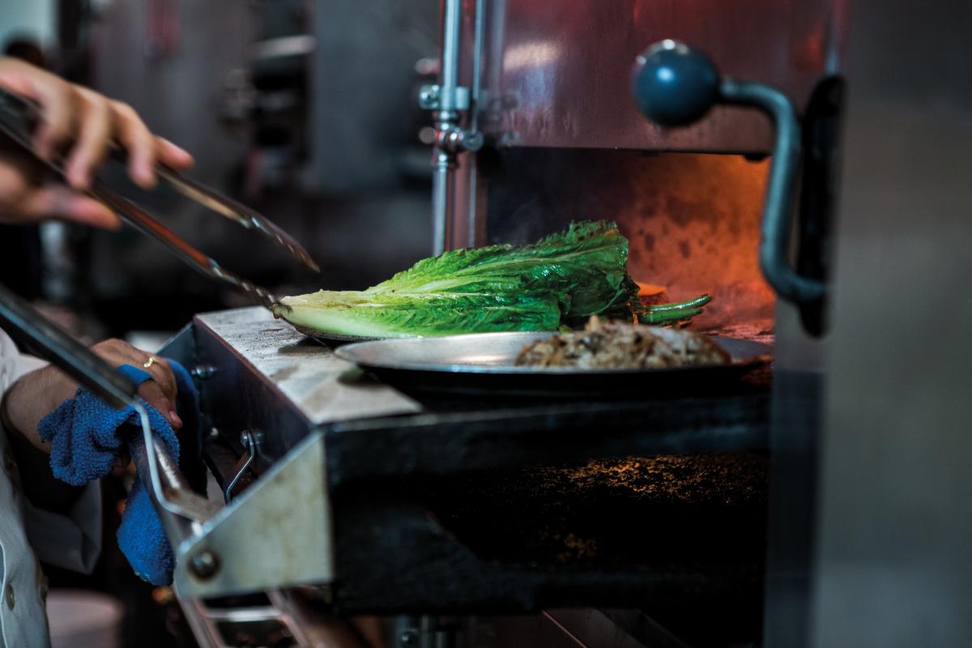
physical length of the metal plate at pixel (509, 378) (meters) ... 0.235
approx. length of the grilled romaine lettuce at pixel (492, 291) (meters) ... 0.300
more distant: the metal plate at pixel (509, 378) or the blue microfiber towel at pixel (99, 451) ... blue microfiber towel
